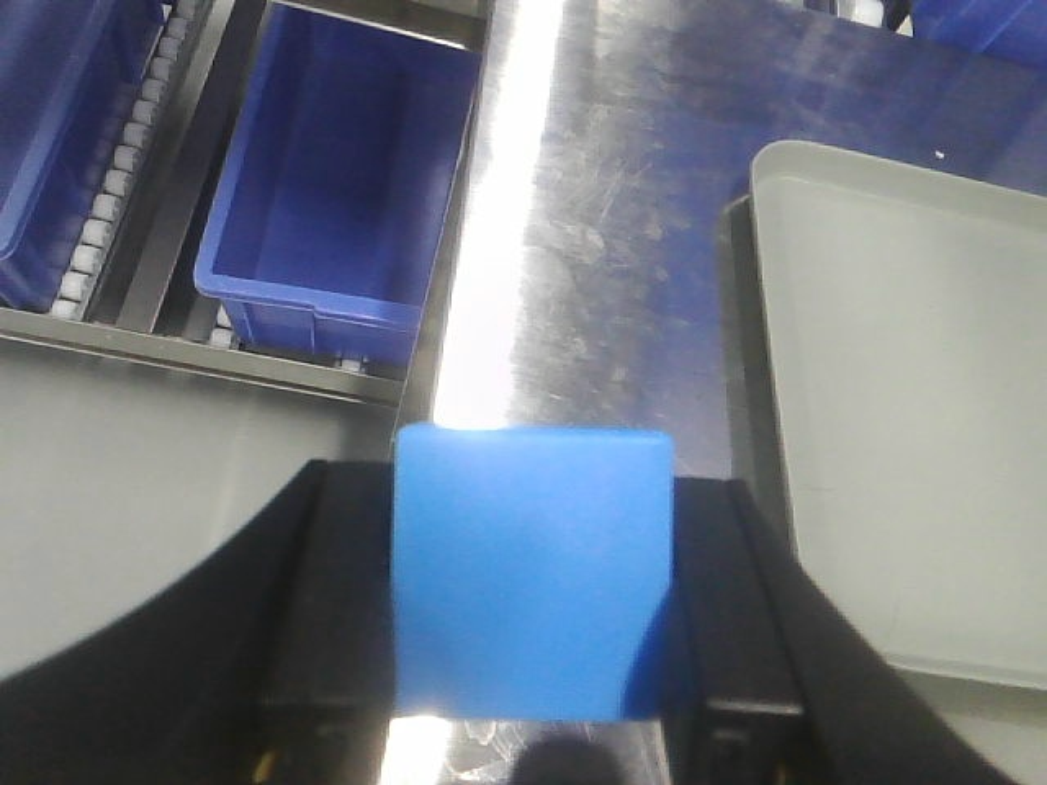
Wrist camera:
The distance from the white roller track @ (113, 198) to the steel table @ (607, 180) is 77.8 cm.
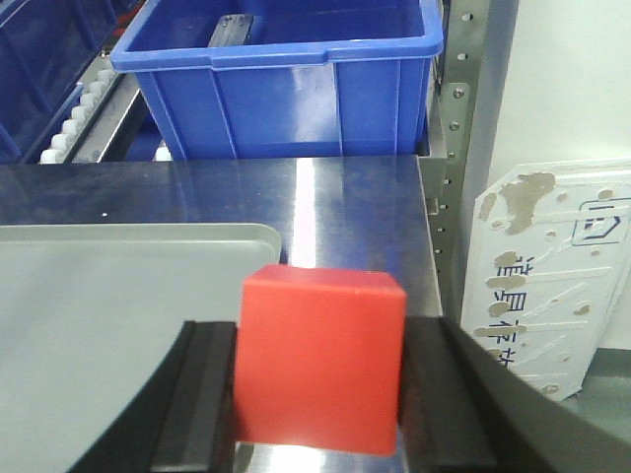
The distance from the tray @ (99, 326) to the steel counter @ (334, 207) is 24.9 cm.
